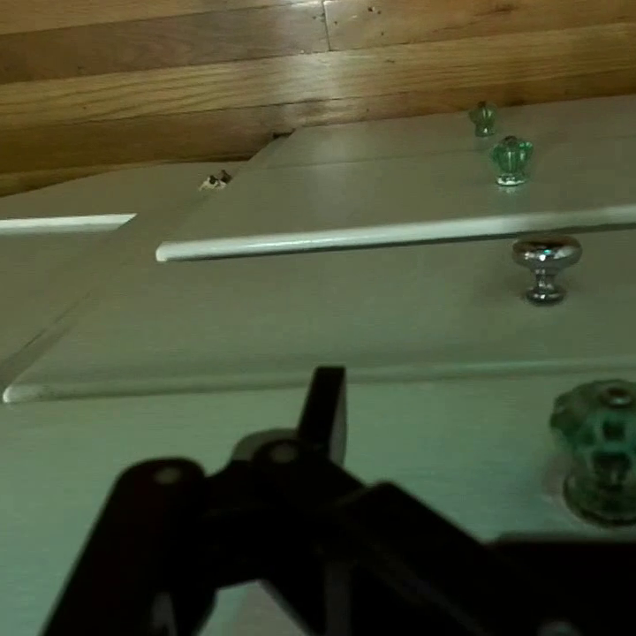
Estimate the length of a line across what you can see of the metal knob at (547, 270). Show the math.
Real size ≈ 3.1 cm
Edges: (547, 236), (547, 304)
Apparent size = 304 − 236 = 68 px
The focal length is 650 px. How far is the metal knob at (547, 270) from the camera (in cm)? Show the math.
Distance = focal length × real size / apparent size = 650 × 3.1 / 68 = 29.6 cm
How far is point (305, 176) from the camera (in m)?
0.562
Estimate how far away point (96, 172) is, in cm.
91.0
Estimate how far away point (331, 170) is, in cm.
57.3
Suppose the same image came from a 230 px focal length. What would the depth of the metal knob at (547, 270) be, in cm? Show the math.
Distance = focal length × real size / apparent size = 230 × 3.1 / 68 = 10.5 cm
